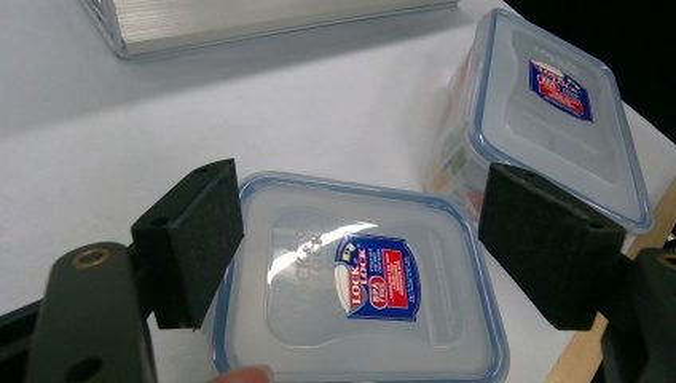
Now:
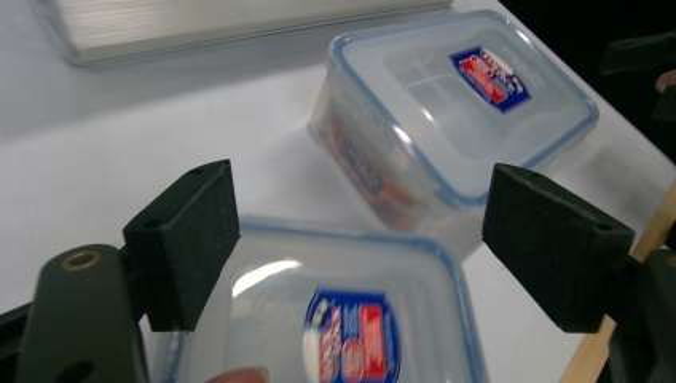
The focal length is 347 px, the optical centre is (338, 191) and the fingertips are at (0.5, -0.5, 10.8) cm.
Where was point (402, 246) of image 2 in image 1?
[418, 203]
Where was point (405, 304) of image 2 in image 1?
[422, 250]
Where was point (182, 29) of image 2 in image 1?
[214, 26]
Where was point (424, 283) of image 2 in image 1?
[439, 234]
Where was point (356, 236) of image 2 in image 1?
[376, 193]
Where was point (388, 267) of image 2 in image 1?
[406, 219]
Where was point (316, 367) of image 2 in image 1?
[347, 293]
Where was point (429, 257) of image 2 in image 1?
[443, 214]
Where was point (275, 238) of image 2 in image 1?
[304, 190]
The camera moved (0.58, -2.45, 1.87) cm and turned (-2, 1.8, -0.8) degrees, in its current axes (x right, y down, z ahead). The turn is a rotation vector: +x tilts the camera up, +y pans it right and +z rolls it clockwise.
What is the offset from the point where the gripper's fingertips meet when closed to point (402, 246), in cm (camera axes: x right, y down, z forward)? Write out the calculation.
Same point in image 1: (418, 203)
Lens distortion: small
Without the rotation = (418, 203) rotated by (2, -1.8, 0.8) degrees = (406, 192)
Shift in y = 192 − 246 = -54 px
Pixels from centre = 192 − 191 = 1 px
Depth = (focal length × move down − pixels from centre × move ahead) / shift = (347 × (-2.45) − 1 × 1.87) / (-54) = (-850.15 − 1.87) / (-54) = -852.02 / (-54) = 15.8 cm
Right of the camera = (x − centre x) × depth / focal length = (402 − 338) × 15.8 / 347 = 2.9 cm
Down from the camera = (y − centre y) × depth / focal length = (246 − 191) × 15.8 / 347 = 2.5 cm
From the fingertips = (right, down, depth) − fingertips = (2.9, 2.5, 15.8) − (0.5, -0.5, 10.8) = (2.4, 3.0, 5.0) cm
Between the fingers? no
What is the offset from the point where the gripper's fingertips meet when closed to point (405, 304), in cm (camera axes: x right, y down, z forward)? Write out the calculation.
Same point in image 1: (422, 250)
Lens distortion: small
Without the rotation = (422, 250) rotated by (2, -1.8, 0.8) degrees = (409, 238)
Shift in y = 238 − 304 = -66 px
Pixels from centre = 238 − 191 = 47 px
Depth = (focal length × move down − pixels from centre × move ahead) / shift = (347 × (-2.45) − 47 × 1.87) / (-66) = (-850.15 − 87.89) / (-66) = -938.04 / (-66) = 14.2 cm
Right of the camera = (x − centre x) × depth / focal length = (405 − 338) × 14.2 / 347 = 2.7 cm
Down from the camera = (y − centre y) × depth / focal length = (304 − 191) × 14.2 / 347 = 4.6 cm
From the fingertips = (right, down, depth) − fingertips = (2.7, 4.6, 14.2) − (0.5, -0.5, 10.8) = (2.2, 5.1, 3.4) cm
Between the fingers? no
